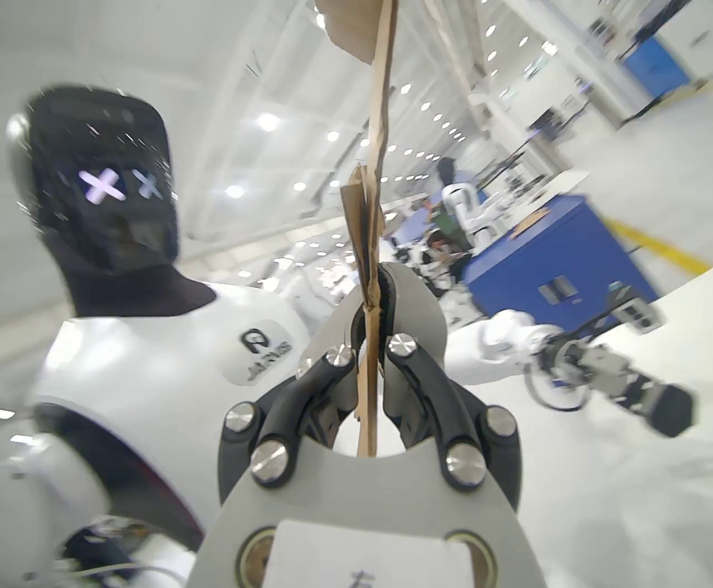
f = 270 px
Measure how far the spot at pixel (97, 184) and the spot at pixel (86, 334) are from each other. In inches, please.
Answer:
Around 6.5 in.
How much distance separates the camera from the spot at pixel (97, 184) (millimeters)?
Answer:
Around 271 mm.
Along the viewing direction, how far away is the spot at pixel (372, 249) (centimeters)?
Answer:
Around 9.9 cm.
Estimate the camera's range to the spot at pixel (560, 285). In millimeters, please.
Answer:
Around 1210 mm.
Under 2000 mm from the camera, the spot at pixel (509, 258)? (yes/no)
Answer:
Yes.
